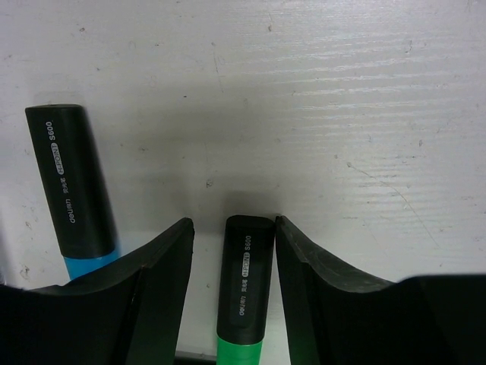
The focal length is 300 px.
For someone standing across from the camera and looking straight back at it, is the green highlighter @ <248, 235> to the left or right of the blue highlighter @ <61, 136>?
Left
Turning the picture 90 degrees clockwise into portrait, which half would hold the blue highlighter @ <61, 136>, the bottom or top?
Top
